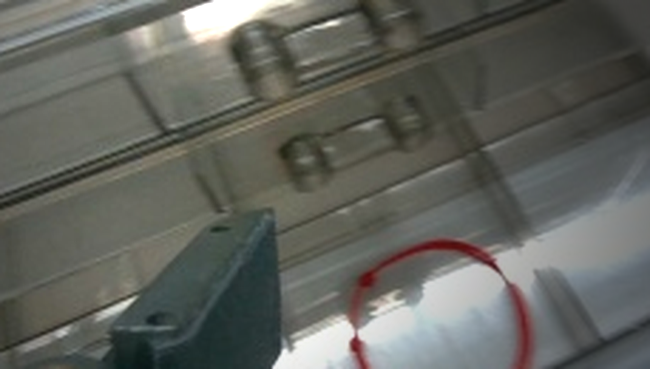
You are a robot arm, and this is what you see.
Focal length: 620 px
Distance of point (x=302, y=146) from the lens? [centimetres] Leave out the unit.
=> 14
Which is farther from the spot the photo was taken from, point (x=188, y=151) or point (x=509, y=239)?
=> point (x=509, y=239)
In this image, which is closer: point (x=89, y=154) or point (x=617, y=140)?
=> point (x=89, y=154)
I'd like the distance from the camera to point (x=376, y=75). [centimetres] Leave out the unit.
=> 13
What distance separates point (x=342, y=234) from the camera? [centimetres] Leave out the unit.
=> 19
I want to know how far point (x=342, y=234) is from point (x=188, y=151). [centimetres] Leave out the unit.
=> 7
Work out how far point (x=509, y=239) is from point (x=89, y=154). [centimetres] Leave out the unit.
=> 12
